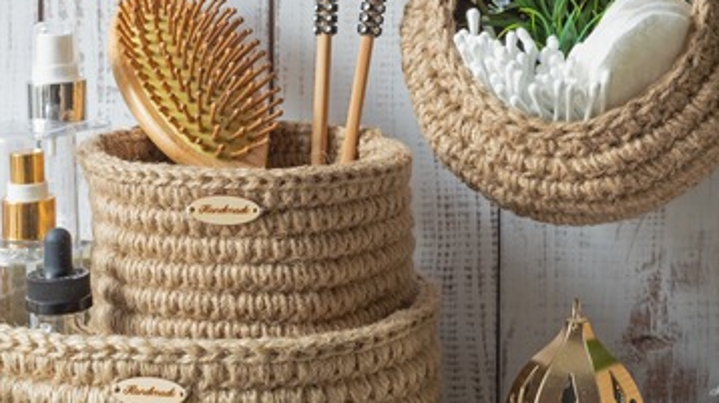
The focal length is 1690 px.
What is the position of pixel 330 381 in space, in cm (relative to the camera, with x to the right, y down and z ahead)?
(-2, 10, 93)

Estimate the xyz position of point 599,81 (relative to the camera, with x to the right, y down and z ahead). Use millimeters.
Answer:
(136, -68, 953)

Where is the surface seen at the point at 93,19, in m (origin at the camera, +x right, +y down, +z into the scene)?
(-0.18, -0.12, 1.16)

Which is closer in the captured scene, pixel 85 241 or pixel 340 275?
pixel 340 275

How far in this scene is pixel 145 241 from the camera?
0.96 meters

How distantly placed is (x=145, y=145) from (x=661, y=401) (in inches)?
15.4

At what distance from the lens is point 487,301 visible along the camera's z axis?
1155mm

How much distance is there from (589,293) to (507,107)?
0.73ft

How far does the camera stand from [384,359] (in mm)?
954

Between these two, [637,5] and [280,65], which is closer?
[637,5]

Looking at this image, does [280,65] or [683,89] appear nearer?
[683,89]

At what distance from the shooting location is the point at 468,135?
98 cm

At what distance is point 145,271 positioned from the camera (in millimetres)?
961

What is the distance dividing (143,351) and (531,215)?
24 centimetres

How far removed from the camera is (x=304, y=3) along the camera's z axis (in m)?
1.14

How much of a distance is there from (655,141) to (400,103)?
0.78 ft

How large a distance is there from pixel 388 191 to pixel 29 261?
0.23 meters

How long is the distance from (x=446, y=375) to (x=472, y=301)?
55 mm

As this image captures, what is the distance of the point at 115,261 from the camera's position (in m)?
0.98

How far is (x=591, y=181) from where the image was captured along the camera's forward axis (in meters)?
0.96

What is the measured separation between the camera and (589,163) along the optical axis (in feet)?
3.12
